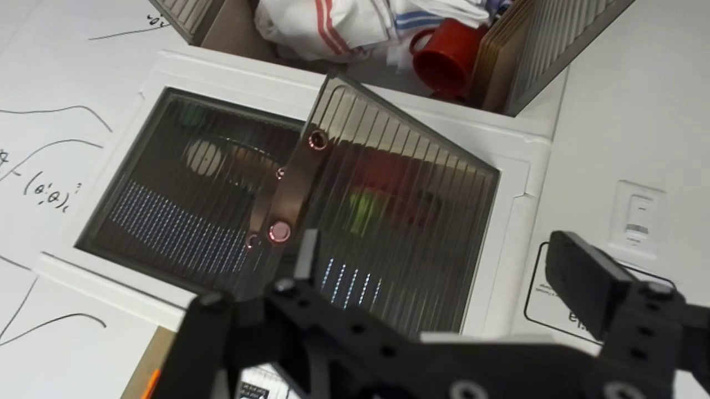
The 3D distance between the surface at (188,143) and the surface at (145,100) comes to 3 in.
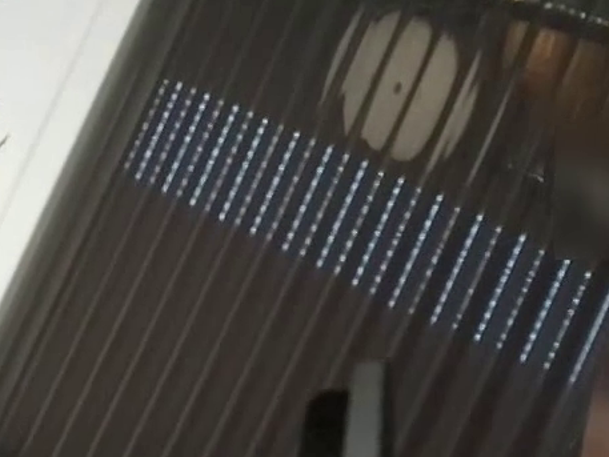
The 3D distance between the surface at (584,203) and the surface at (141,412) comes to 5 in.
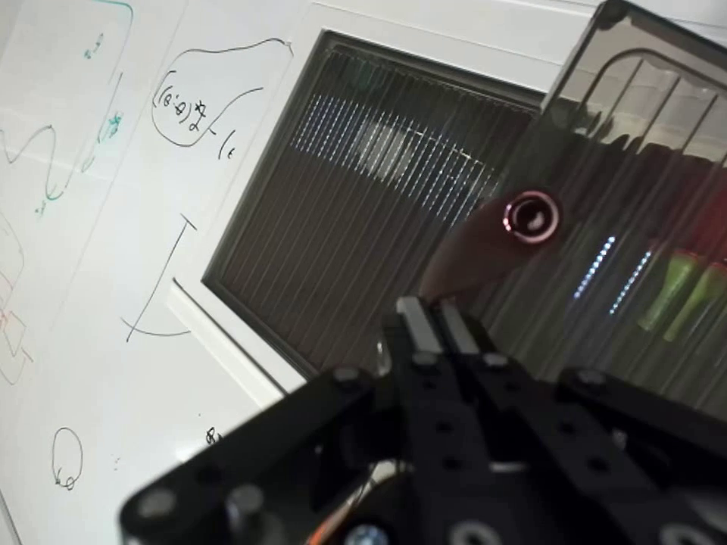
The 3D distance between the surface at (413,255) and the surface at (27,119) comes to 54 in.
